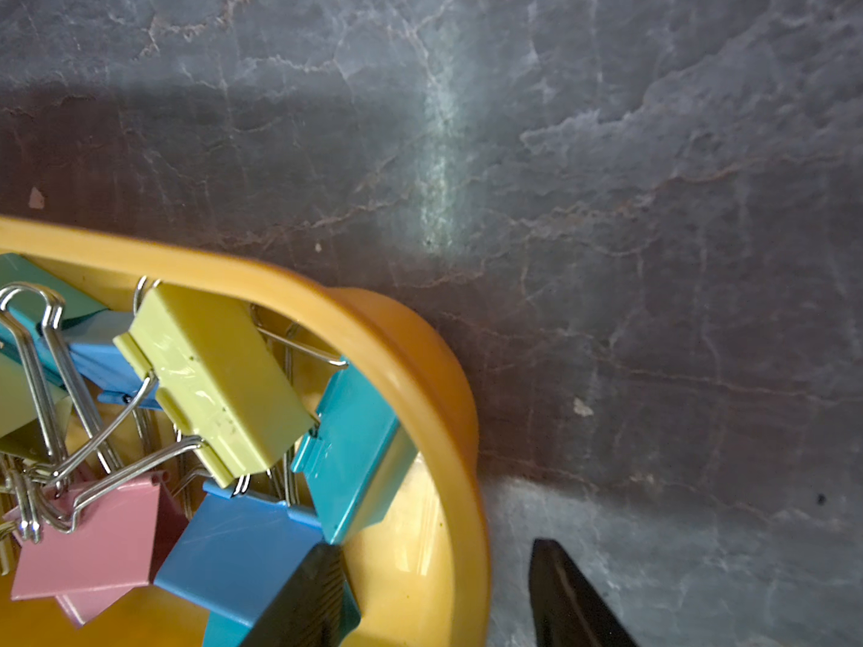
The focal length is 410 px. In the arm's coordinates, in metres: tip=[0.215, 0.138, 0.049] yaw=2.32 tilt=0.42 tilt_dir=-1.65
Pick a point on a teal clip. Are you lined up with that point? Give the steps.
Teal clip: at (353, 457)
Going straight down, the gripper lands at: (468, 481)
Error right in the image ≈ -0.027 m
Error up in the image ≈ 0.016 m
Image right, in the arm's axes = (cos(yaw), sin(yaw)) = (cos(2.32), sin(2.32)) = (-0.681, 0.732)
Image up, in the arm's axes = (-sin(yaw), cos(yaw)) = (-0.732, -0.681)
Move = error right · image right + error up · image up = -0.027 · (-0.681, 0.732) + 0.016 · (-0.732, -0.681) = (0.007, -0.031) m
New position = tip + move = (0.215, 0.138) + (0.007, -0.031) = (0.222, 0.107) m
Length of the move = √(0.007² + (-0.031)²) = 0.032 m
Lined up (within 0.02 m)? 0.032 ≥ 0.02, so no
